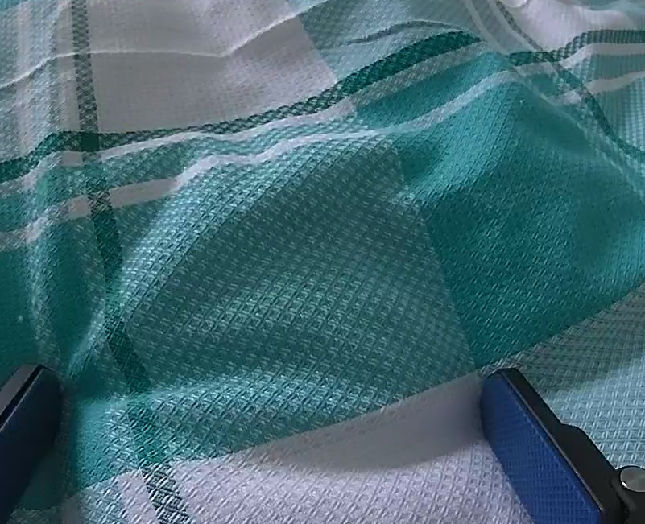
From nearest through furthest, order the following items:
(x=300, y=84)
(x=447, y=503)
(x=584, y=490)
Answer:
(x=584, y=490)
(x=447, y=503)
(x=300, y=84)

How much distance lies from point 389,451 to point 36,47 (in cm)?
17.2

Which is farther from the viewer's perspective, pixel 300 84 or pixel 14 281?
pixel 300 84

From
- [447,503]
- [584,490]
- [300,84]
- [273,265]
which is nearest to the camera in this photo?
[584,490]

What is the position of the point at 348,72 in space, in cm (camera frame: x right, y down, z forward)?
(0.9, -6.1, 15.2)

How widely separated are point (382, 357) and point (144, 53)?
0.411 ft

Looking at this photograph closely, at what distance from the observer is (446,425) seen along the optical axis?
99 millimetres

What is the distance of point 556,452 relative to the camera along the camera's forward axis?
76 millimetres

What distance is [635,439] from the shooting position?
3.58 inches

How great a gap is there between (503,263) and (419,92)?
0.07m

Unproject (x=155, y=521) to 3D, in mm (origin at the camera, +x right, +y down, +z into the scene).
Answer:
(-30, 49, 80)

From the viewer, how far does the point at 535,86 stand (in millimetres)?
162

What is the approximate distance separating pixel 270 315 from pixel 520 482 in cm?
6.2

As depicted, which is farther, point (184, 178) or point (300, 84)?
point (300, 84)

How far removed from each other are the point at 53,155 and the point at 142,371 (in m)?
0.07

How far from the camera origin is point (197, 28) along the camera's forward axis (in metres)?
0.16

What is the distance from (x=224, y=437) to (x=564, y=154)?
12.0 cm

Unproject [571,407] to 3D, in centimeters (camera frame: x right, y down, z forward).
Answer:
(5.6, 3.3, 9.9)

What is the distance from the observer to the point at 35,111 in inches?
5.12

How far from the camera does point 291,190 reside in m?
0.12

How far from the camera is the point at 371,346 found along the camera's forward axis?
0.10m

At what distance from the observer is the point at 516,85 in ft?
0.47

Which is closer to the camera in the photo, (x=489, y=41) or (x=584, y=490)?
(x=584, y=490)
